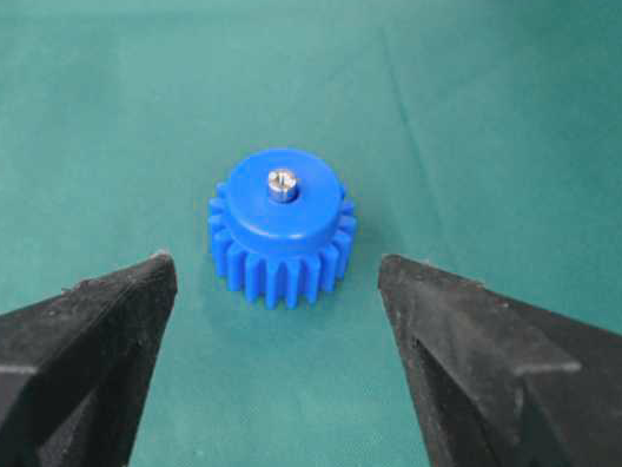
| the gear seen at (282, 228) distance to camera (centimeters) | 31 |
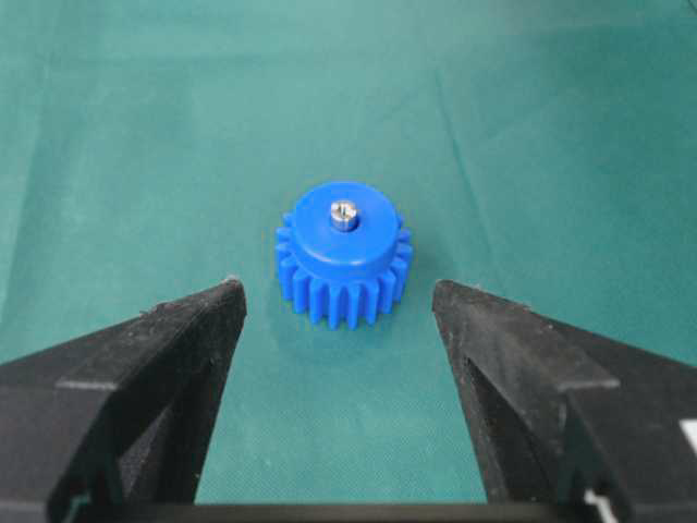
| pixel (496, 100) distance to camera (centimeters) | 44 |
